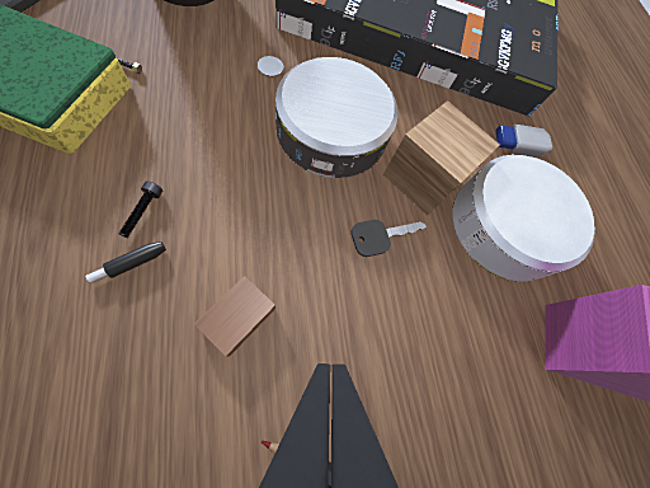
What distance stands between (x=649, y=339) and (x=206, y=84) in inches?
12.32

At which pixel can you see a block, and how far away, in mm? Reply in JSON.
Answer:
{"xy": [235, 317], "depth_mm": 171}

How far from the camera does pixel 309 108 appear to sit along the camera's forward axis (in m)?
0.202

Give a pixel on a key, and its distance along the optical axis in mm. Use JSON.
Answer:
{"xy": [378, 235], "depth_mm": 212}

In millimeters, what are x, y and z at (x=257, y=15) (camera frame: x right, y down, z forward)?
(-61, -203, 275)

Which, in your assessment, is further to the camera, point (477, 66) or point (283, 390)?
point (477, 66)

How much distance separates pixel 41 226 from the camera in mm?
186

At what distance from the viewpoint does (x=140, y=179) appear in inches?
8.09

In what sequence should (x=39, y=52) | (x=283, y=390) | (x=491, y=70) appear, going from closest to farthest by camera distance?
(x=283, y=390)
(x=39, y=52)
(x=491, y=70)

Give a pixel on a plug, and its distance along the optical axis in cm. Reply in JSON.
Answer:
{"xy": [127, 262], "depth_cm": 17.7}

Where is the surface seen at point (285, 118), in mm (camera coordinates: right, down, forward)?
(-26, -80, 199)

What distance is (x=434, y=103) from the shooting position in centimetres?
26.8

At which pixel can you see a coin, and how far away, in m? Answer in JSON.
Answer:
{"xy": [271, 66], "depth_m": 0.254}

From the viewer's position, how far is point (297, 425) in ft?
0.290

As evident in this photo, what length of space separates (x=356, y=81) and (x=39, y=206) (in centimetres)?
21.8

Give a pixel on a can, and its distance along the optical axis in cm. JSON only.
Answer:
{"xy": [334, 117], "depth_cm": 20.2}

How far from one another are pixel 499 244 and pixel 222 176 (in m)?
0.186

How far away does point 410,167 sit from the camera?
0.680ft

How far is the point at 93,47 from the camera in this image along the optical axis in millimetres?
201

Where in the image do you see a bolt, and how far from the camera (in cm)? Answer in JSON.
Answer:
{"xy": [142, 205], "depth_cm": 19.2}

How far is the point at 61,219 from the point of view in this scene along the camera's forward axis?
18.9 cm

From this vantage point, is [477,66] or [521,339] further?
[477,66]

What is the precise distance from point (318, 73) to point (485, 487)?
0.893 ft
